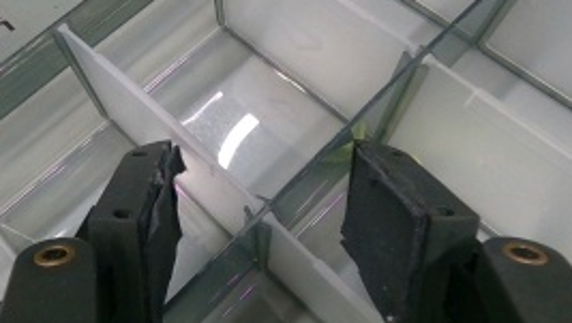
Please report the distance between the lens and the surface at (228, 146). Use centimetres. 13.7 centimetres
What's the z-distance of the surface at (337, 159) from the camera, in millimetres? 100 millimetres
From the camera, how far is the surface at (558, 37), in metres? 0.136 metres
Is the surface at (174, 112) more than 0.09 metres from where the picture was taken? Yes
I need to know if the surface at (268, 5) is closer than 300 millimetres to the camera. Yes
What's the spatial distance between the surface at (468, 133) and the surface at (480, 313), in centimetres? 5.5 centimetres
